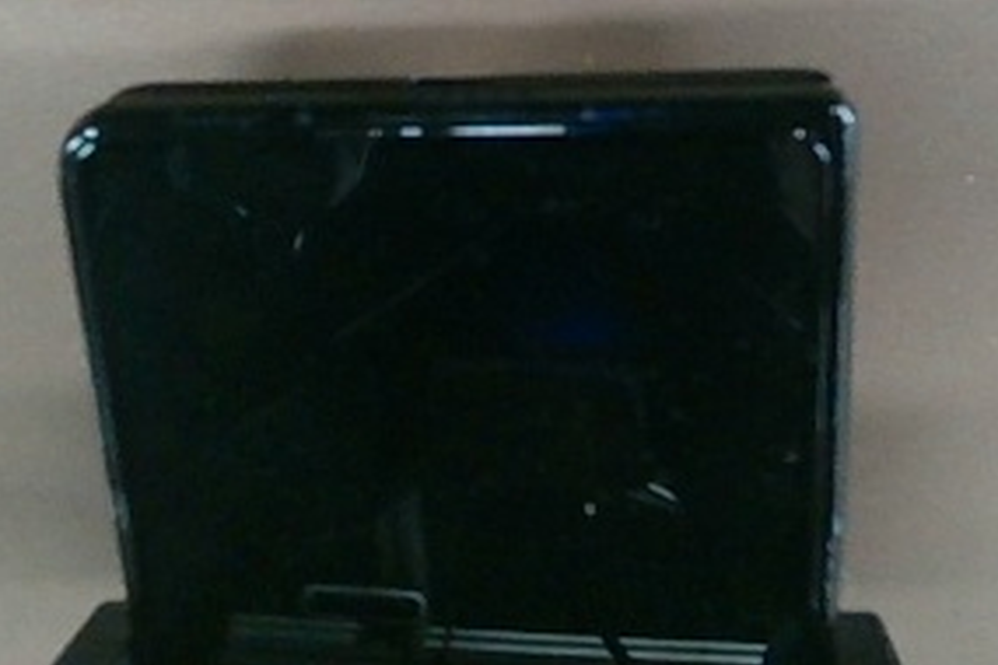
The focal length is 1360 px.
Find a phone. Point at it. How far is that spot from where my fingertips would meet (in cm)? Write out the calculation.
Where the fingertips would meet: pixel (500, 663), depth: about 16.4 cm
Phone: pixel (467, 365), depth: about 12.7 cm
Ahead = object depth - fingertip depth = 12.7 - 16.4 = -3.7 cm
Right of the fingertips: about -0.1 cm
Down from the fingertips: about -4.1 cm
Straight-line distance = sqrt(ahead^2 + right^2 + down^2) = sqrt((-3.7)^2 + (-0.1)^2 + (-4.1)^2) = 5.5 cm
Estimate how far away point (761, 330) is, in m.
0.124
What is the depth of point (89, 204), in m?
0.122
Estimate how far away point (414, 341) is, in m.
0.126
